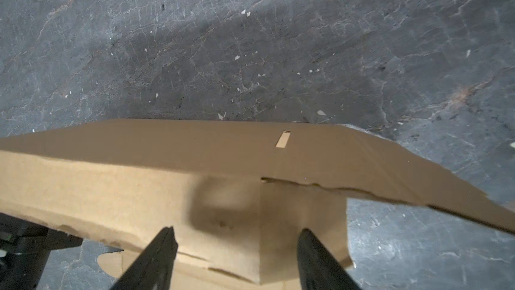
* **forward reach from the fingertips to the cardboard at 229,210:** 0.6 cm
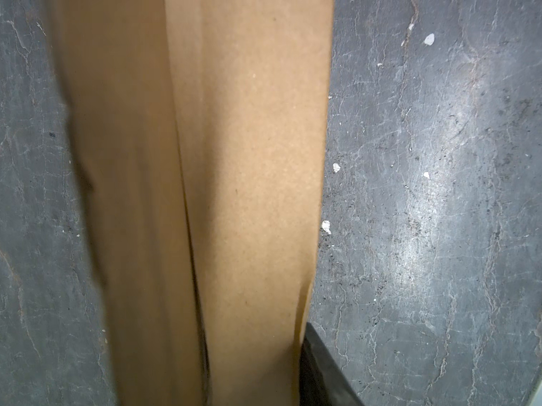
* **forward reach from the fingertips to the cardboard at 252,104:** 1.2 cm
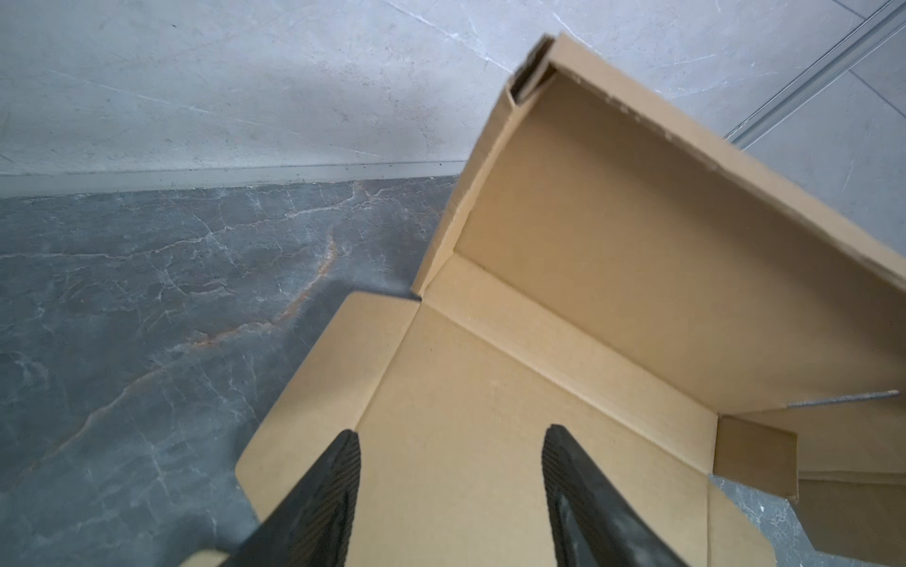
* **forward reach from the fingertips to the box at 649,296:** 11.5 cm
